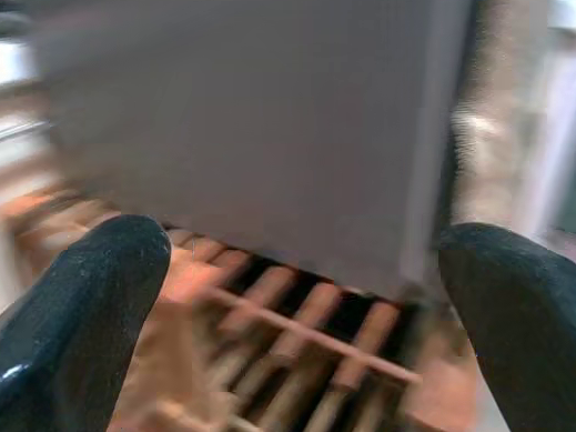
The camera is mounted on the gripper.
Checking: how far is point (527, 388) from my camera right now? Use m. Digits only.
0.075
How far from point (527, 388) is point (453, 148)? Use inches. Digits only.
8.6
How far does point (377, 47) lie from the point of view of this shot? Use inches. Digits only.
10.4
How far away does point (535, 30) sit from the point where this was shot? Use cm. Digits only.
25.4
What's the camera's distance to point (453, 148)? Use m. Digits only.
0.273
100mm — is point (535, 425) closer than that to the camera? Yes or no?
Yes
